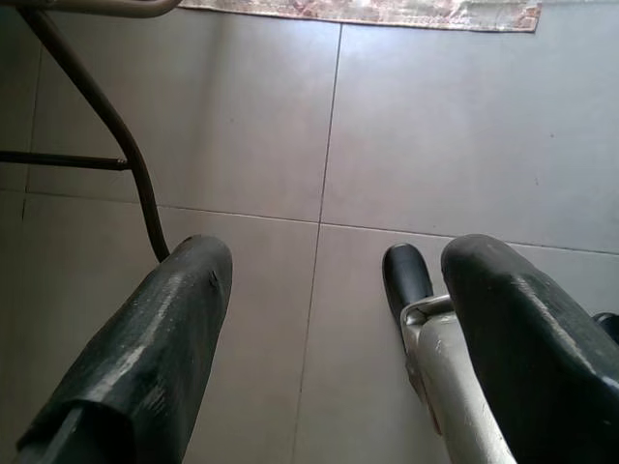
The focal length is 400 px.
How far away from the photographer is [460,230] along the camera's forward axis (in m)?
0.627

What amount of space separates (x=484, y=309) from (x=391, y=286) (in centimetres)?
54.7

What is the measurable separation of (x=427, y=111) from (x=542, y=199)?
226 millimetres

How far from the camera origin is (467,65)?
62.5 cm

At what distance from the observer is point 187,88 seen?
0.687 m

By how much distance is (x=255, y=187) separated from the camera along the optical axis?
2.202ft

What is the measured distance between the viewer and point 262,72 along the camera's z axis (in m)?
0.670

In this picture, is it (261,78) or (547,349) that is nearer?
(547,349)

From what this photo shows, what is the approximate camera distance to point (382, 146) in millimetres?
642

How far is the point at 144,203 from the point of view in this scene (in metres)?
0.573

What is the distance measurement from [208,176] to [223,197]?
47mm

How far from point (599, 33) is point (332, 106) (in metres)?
0.418

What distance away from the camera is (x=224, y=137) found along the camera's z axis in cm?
67.8

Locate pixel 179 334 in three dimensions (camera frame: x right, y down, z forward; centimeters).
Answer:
(-2.2, 1.7, 6.6)

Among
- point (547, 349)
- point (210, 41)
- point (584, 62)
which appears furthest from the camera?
point (210, 41)

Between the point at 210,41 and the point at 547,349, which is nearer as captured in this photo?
the point at 547,349

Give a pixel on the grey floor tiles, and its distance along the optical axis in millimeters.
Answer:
(435,145), 631 millimeters

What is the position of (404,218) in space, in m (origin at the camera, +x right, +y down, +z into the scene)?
(0.149, -0.023, 0.638)
